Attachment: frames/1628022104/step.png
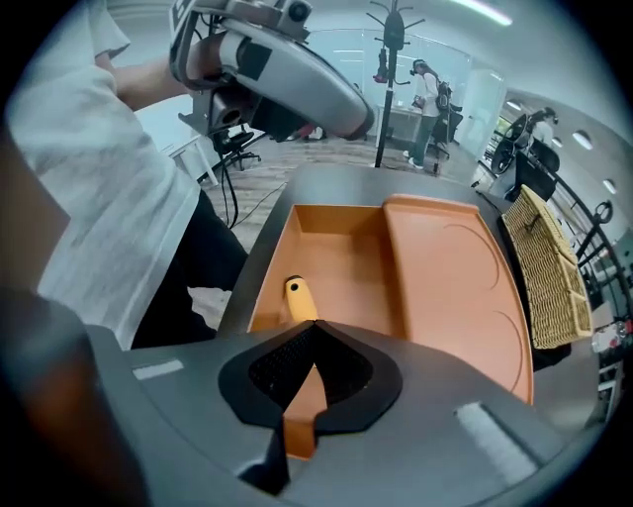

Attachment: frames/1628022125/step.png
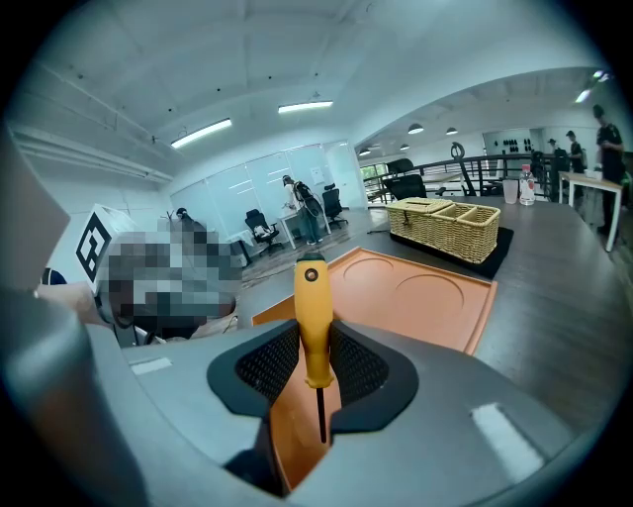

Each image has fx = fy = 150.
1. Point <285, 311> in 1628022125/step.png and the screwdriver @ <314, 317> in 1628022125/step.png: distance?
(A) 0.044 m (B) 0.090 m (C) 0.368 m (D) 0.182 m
D
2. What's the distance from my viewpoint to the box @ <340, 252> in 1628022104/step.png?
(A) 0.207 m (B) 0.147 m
A
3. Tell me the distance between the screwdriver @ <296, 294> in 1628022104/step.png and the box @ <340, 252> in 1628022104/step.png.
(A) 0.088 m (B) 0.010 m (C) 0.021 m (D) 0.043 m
A
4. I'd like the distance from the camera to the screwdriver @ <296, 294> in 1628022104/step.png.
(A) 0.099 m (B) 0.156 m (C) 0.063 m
B
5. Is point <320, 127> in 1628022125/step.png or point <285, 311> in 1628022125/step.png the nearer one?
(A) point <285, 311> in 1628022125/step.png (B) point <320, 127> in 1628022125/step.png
A
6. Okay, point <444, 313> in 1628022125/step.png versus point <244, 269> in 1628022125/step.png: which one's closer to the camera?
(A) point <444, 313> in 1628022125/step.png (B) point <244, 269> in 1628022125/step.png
A
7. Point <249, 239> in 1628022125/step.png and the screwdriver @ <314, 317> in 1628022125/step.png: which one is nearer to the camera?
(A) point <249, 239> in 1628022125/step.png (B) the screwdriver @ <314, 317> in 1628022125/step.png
B
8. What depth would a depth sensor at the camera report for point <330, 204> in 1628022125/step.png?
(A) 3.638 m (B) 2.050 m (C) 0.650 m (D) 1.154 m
A
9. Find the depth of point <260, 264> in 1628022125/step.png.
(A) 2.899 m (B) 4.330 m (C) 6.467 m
A
